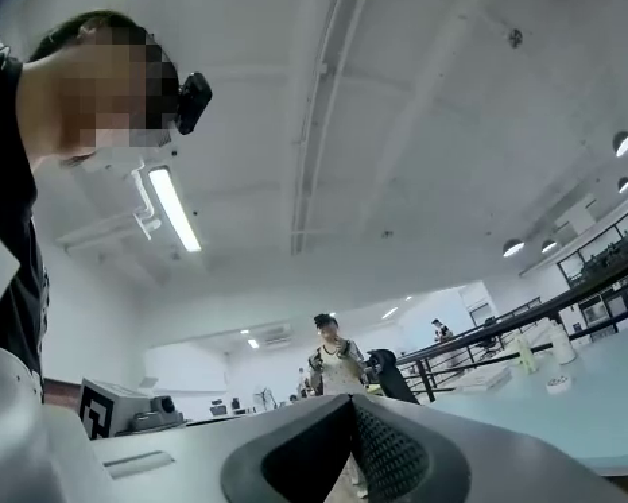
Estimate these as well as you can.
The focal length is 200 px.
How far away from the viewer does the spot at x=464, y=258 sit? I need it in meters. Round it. The spot at x=464, y=258 sits about 4.35 m away.
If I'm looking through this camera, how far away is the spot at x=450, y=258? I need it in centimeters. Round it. About 429 cm from the camera.
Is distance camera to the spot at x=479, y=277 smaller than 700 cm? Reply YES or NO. YES.
